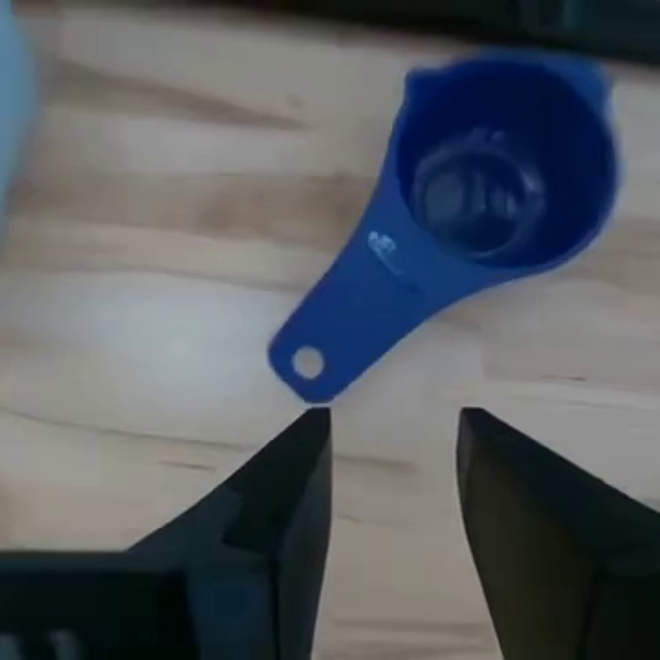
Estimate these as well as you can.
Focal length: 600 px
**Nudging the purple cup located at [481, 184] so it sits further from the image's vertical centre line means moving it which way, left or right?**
right

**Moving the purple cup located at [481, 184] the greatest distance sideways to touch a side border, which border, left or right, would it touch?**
left

